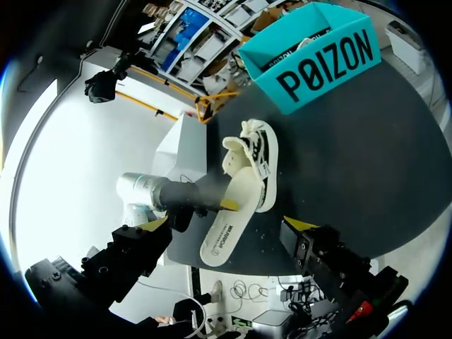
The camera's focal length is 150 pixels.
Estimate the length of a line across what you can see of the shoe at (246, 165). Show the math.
Actual span ≈ 13.9 cm
Opposite edges: (222, 165), (277, 165)
Apparent span = 277 - 222 = 55 px
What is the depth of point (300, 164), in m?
0.322
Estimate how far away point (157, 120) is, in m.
1.973
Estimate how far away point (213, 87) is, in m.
2.416
